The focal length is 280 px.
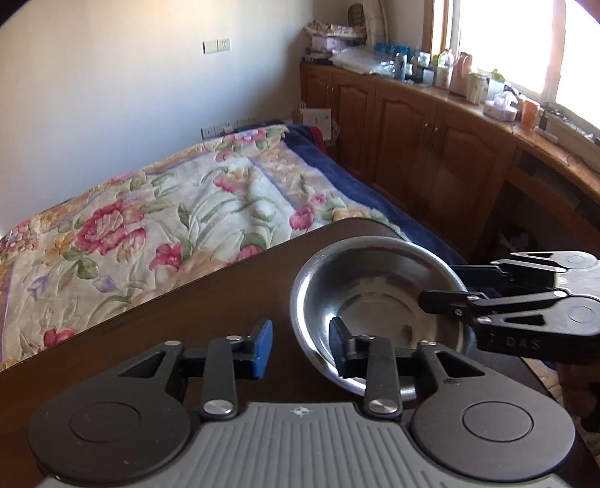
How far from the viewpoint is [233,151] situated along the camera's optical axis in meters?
1.011

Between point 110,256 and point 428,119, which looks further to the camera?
point 428,119

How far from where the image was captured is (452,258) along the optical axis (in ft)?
2.202

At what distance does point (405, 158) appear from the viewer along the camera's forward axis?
50.24 inches

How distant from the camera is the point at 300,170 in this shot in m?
0.916

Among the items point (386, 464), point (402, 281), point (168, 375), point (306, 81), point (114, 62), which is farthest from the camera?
point (306, 81)

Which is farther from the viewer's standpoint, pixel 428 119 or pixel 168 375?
pixel 428 119

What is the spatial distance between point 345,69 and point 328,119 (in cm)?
37.2

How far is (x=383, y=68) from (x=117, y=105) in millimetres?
1559

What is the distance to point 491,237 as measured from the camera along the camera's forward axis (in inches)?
43.41

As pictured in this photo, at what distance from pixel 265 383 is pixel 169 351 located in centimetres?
11.5

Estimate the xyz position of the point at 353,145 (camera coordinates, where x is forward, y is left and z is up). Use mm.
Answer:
(1581, -312, 702)

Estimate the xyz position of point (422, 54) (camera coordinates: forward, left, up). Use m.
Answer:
(1.132, -0.670, 1.149)

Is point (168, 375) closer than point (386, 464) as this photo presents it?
No

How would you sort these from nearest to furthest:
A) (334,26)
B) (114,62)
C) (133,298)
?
1. (133,298)
2. (114,62)
3. (334,26)

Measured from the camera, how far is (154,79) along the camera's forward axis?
1255mm

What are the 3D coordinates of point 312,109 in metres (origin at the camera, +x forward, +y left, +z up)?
(1.639, -0.066, 0.990)

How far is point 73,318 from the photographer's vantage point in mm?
508

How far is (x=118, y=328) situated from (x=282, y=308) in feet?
0.500

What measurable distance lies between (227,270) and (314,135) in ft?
3.347

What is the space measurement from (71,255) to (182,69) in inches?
52.51

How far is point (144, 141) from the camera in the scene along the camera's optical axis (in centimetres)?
148.0

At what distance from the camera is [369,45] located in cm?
134.5
